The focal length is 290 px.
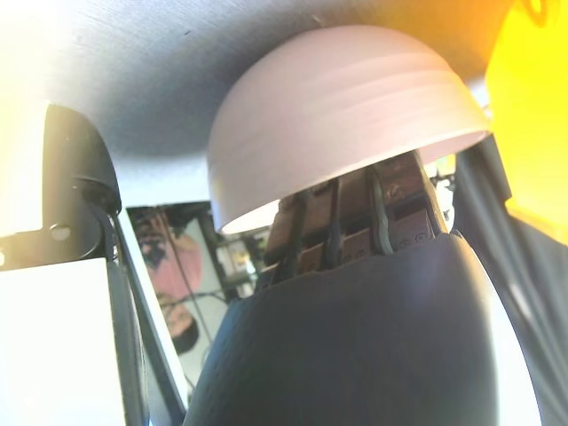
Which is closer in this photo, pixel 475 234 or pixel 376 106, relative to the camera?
pixel 376 106

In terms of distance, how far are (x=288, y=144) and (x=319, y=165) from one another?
15mm

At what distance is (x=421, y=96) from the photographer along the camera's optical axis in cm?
10.2

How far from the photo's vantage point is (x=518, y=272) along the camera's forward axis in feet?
2.454

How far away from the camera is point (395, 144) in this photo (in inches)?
3.68

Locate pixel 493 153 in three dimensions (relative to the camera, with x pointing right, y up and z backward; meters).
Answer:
(0.489, 0.186, -0.749)

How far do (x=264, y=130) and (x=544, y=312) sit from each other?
915 millimetres

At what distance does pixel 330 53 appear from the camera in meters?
0.109

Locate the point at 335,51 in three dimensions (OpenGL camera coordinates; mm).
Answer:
(12, 66, -110)

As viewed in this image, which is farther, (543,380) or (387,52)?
(543,380)

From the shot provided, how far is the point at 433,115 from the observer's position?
10.0cm

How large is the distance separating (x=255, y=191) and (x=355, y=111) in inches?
1.74

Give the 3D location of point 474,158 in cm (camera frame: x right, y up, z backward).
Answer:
(45.0, 17.9, -76.9)

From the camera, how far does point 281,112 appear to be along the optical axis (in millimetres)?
106

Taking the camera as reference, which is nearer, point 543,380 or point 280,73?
point 280,73

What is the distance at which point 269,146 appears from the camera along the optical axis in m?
0.105

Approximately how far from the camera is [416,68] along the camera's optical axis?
10.8 cm

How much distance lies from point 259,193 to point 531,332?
0.923m

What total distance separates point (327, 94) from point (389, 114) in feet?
0.073

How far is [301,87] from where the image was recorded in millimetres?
106
